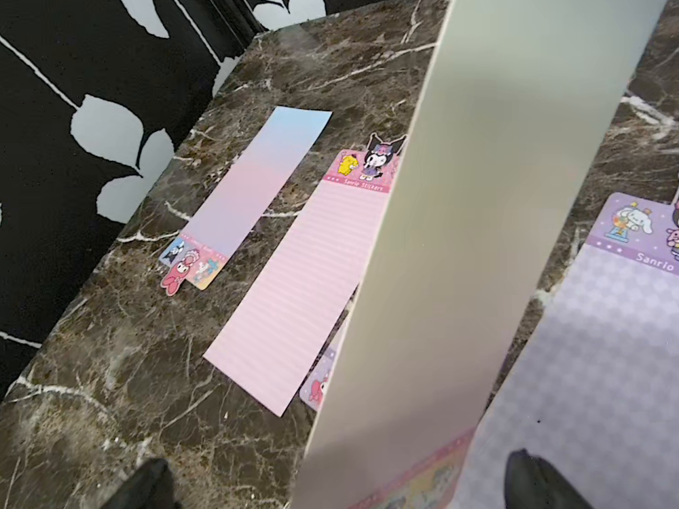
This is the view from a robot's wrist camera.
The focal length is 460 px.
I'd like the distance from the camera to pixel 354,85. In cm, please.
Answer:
The distance from the camera to pixel 354,85 is 46.5 centimeters.
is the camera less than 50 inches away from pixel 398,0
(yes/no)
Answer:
Yes.
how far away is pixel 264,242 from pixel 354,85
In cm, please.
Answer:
Pixel 354,85 and pixel 264,242 are 18.6 centimeters apart.
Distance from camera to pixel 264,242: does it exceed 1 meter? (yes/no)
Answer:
No.
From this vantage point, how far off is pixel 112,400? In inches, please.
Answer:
Pixel 112,400 is at a depth of 15.3 inches.
